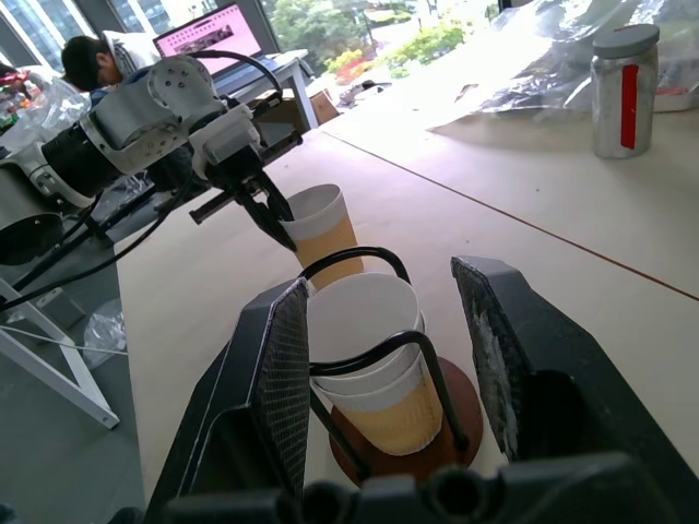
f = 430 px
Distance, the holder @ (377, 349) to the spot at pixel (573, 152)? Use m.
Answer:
0.415 meters.
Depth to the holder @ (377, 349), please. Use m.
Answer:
0.186 meters.
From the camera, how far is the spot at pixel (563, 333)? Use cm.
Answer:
6.6 centimeters.
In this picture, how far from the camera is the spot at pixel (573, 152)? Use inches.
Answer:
18.9 inches.
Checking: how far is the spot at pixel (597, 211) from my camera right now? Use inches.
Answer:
15.5 inches.
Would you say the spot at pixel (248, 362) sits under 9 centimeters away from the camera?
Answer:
Yep.
